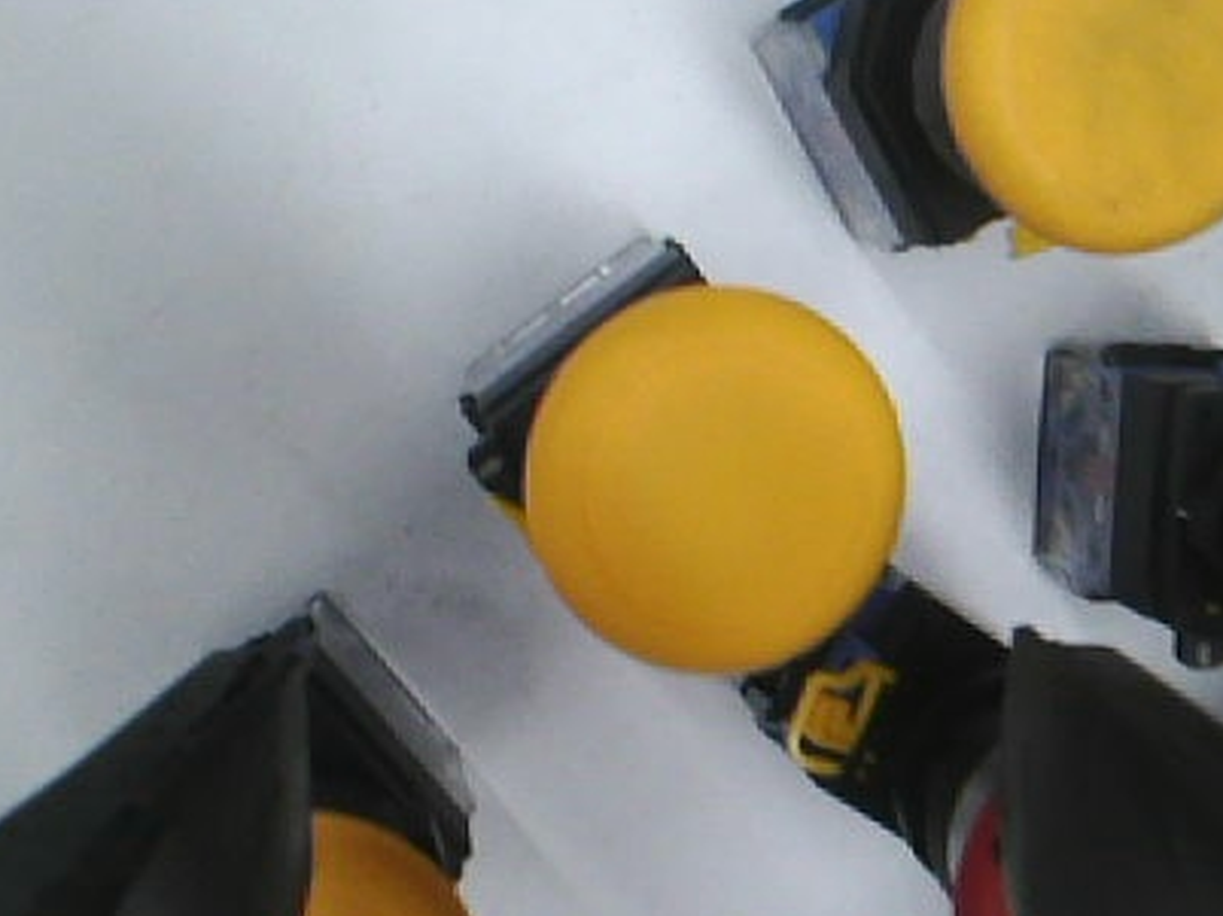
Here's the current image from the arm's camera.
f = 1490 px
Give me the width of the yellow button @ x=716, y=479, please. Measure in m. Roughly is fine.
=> About 0.04 metres
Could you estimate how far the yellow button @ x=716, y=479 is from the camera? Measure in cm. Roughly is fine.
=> About 15 centimetres
